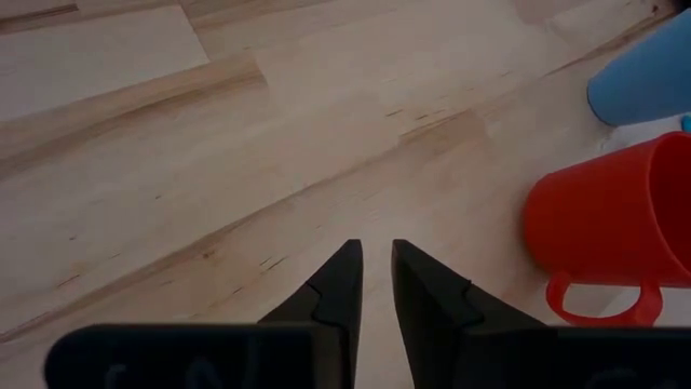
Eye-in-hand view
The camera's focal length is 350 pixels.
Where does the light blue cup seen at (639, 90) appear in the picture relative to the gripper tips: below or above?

above

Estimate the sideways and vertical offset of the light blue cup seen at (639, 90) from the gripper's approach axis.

right by 22.4 cm, then up by 4.2 cm

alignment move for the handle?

right by 13.4 cm, then down by 5.9 cm

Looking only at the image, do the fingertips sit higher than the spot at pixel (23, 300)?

yes

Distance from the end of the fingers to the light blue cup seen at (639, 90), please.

30.0 cm

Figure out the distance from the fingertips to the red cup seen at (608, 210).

15.6 cm

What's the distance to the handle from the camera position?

17.1 cm

